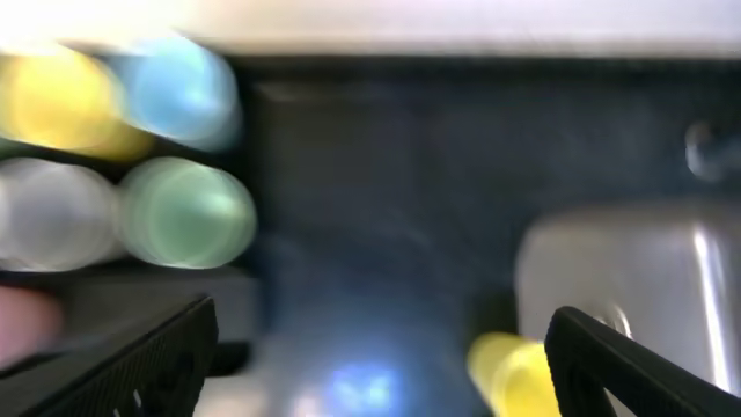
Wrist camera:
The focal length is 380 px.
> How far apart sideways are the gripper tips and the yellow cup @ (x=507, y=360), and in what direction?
104 millimeters to the right.
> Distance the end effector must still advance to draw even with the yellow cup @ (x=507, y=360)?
About 144 millimeters.
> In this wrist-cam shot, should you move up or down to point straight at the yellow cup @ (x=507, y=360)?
Down.
